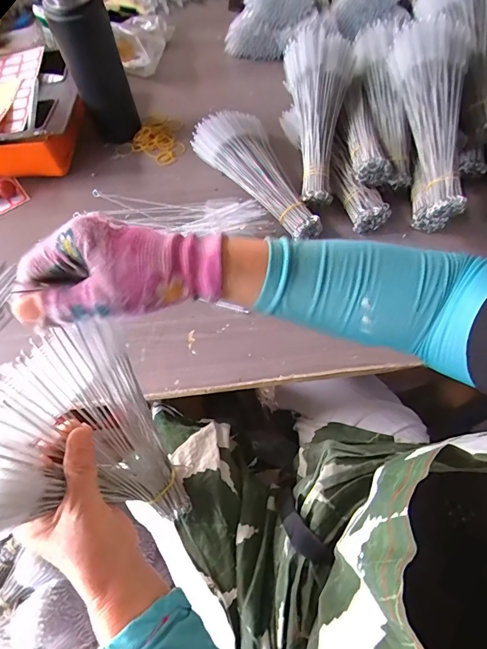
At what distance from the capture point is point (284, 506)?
1.401 feet

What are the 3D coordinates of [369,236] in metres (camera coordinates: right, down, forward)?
(0.185, -0.130, 0.563)

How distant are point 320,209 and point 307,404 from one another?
0.29 metres

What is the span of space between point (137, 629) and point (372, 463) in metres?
0.25

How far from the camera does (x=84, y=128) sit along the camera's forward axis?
25.77 inches

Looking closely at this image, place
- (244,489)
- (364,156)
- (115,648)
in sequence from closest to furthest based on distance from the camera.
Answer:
(115,648)
(244,489)
(364,156)

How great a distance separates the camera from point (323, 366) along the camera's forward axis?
18.71 inches

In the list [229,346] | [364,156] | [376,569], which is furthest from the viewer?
[364,156]

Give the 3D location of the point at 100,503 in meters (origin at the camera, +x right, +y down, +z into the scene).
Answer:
(-0.104, 0.131, 0.280)

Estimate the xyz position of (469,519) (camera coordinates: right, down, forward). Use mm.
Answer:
(130, 112, 220)

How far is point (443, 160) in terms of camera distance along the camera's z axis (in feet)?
1.65

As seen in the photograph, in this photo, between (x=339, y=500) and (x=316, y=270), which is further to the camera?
(x=339, y=500)

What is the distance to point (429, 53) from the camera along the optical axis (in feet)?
1.66

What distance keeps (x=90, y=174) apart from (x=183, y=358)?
1.227ft

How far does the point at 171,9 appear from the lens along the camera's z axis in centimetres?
86.4

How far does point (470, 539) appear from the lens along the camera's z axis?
0.21 metres

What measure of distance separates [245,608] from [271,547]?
0.06m

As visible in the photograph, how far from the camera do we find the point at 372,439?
1.626ft

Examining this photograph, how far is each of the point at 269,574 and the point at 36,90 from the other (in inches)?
30.26

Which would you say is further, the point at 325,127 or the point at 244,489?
the point at 325,127

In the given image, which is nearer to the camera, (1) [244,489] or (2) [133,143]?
(1) [244,489]

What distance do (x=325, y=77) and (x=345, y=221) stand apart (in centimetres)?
21.3

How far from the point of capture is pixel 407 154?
0.57 metres
